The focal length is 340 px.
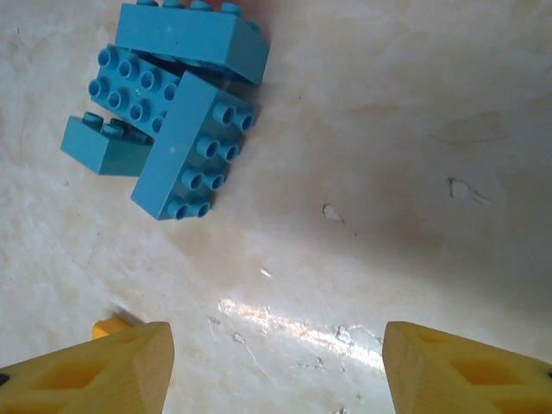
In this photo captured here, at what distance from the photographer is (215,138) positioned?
0.146 meters

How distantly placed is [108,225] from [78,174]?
42 millimetres

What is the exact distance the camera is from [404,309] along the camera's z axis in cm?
14.0

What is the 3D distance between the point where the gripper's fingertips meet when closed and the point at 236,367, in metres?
0.096

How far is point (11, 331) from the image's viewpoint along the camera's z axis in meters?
0.256

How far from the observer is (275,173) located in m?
0.161

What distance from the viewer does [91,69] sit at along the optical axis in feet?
0.681

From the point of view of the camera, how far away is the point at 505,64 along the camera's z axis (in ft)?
0.399

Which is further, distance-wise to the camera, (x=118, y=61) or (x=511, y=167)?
(x=118, y=61)

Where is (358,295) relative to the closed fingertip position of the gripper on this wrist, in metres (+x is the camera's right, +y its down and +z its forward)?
(0.035, 0.001, 0.054)

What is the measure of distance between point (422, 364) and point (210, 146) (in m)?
0.116

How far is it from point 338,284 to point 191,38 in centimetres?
12.1

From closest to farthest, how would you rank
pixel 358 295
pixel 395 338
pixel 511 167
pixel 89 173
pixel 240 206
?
pixel 395 338
pixel 511 167
pixel 358 295
pixel 240 206
pixel 89 173

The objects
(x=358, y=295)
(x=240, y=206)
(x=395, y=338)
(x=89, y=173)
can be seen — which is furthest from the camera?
(x=89, y=173)

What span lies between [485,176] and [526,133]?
0.020 m

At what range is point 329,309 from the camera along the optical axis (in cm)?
15.3

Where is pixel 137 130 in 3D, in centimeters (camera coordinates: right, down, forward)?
(-7.5, -4.3, 18.2)

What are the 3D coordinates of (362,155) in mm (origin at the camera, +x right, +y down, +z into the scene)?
(37, -23, 144)

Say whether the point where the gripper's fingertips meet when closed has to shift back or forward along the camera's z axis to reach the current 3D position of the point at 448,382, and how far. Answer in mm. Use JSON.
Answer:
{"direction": "back", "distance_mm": 32}

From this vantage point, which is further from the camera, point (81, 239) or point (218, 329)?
point (81, 239)

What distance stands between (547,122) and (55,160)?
26.6 cm

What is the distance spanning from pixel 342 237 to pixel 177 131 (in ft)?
0.278

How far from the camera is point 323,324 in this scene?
0.154 meters

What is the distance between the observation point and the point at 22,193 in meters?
0.242

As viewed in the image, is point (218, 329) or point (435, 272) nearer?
point (435, 272)

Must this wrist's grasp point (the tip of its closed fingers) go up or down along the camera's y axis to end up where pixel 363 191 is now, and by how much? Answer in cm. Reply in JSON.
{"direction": "up", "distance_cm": 4.4}

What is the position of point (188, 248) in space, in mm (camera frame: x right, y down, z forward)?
(-47, 21, 184)
